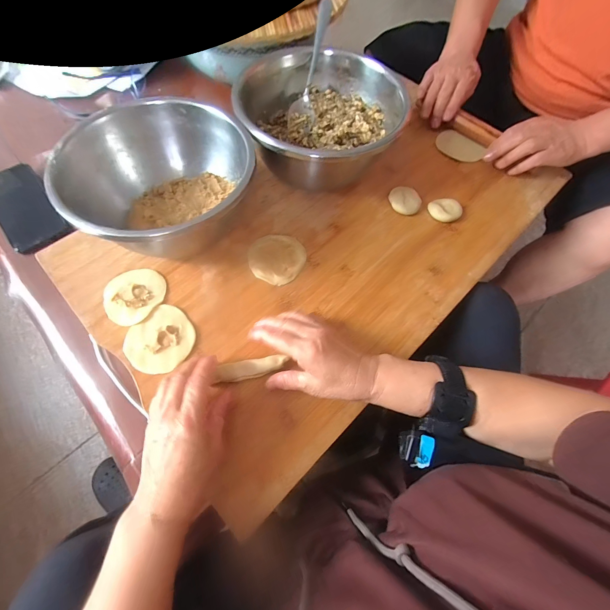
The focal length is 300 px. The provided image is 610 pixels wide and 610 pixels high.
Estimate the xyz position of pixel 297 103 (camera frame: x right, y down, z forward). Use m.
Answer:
(-0.012, -0.327, 0.480)

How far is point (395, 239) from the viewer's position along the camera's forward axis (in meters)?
0.439

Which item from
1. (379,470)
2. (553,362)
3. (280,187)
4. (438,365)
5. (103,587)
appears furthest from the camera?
(553,362)

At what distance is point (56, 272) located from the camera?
0.392 meters

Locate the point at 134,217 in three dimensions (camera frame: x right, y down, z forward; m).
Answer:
(-0.235, -0.121, 0.408)

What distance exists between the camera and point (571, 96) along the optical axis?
1.849 ft

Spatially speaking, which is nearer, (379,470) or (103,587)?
(103,587)

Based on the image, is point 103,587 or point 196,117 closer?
point 103,587

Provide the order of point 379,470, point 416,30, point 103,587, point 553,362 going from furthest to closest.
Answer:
point 553,362, point 416,30, point 379,470, point 103,587

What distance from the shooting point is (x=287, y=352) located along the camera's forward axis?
1.013ft

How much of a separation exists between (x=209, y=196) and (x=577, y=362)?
1067 mm

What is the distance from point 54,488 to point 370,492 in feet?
2.466

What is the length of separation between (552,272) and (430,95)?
0.408m

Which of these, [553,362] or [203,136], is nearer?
[203,136]

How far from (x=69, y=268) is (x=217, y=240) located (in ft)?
0.656

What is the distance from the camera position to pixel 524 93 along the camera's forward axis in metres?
0.619

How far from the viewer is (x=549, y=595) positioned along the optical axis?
0.151 meters

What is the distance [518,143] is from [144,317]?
0.604m

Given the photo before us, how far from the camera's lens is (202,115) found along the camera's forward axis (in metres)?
0.406

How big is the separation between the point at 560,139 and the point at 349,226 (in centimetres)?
36.2

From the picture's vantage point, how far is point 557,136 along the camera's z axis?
46.2cm

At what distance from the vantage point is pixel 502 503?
0.701 ft

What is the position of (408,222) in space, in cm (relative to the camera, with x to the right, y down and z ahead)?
(15.8, -12.6, 45.0)
